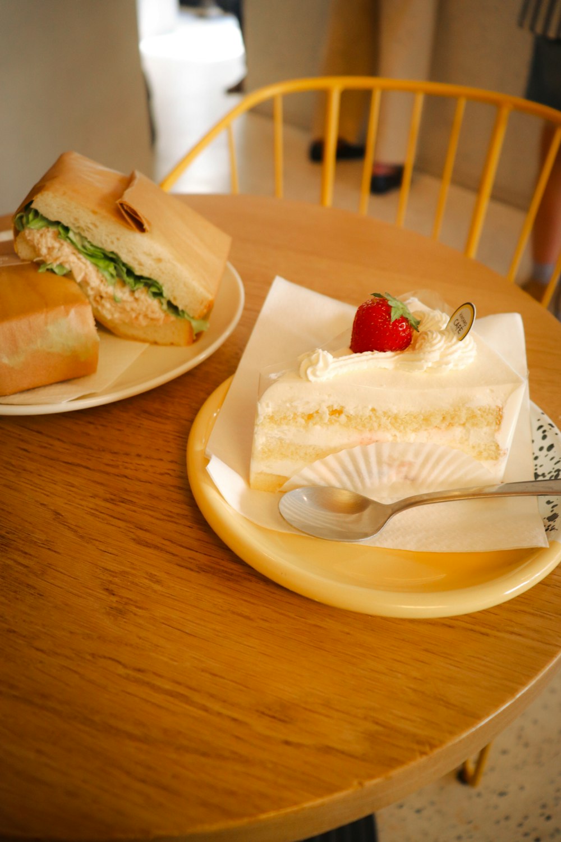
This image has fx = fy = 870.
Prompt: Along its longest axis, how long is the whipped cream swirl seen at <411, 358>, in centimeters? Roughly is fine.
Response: 9cm.

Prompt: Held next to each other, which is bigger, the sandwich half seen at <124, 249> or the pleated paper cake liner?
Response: The sandwich half.

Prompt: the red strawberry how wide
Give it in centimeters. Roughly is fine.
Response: 3cm.

